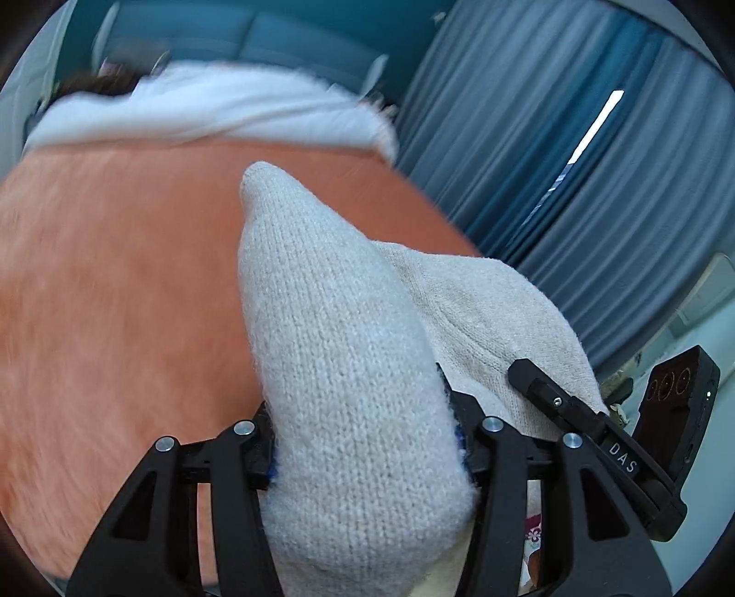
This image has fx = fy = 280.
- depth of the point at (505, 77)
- 114.2 cm
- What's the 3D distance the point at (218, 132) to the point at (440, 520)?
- 105.7 cm
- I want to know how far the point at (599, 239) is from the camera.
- 97.3 cm
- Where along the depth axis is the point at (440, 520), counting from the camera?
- 5.8 cm
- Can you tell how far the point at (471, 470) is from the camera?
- 6.7 cm
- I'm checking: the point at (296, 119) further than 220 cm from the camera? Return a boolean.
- false
